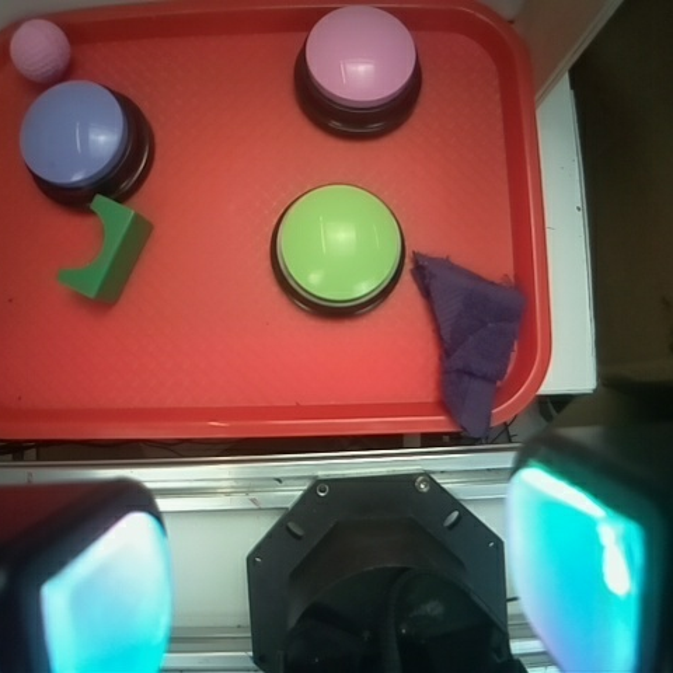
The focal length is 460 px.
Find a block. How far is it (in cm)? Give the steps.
Pixel: (104, 250)
Edge pixels: (84, 294), (126, 206)
Size in the image = sqrt((126 - 84)^2 + (294 - 206)^2) = 98 px
Actual size ≈ 5.9 cm
Distance = focal length * actual size / size in the image = 460 * 5.9 / 98 = 27.7 cm
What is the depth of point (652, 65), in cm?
29.4
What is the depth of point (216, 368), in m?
0.30
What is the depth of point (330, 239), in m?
0.28
